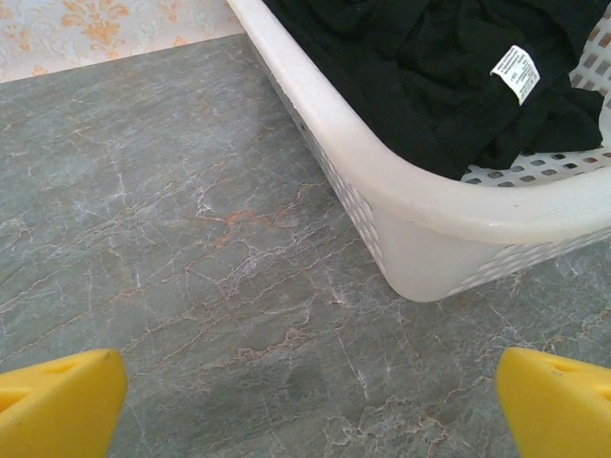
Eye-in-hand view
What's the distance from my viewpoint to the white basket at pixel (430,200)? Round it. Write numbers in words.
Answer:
seven centimetres
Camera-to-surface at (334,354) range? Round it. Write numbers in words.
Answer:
sixteen centimetres
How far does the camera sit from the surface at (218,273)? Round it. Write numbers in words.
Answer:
twenty centimetres
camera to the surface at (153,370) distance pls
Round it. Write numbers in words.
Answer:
sixteen centimetres
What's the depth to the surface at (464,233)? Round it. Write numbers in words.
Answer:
seven centimetres
